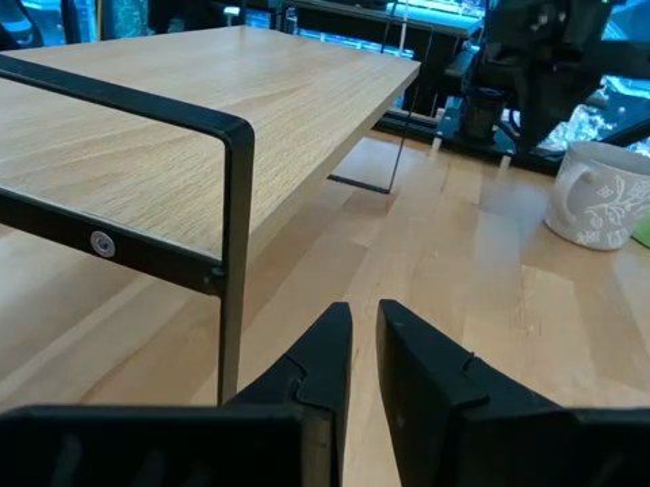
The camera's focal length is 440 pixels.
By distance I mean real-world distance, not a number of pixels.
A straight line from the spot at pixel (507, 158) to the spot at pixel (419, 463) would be 69.6 cm long.
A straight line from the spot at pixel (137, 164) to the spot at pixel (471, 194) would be 50.7 cm long.
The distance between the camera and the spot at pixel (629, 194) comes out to 46.0 cm.
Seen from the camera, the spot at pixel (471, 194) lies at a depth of 58.6 cm.
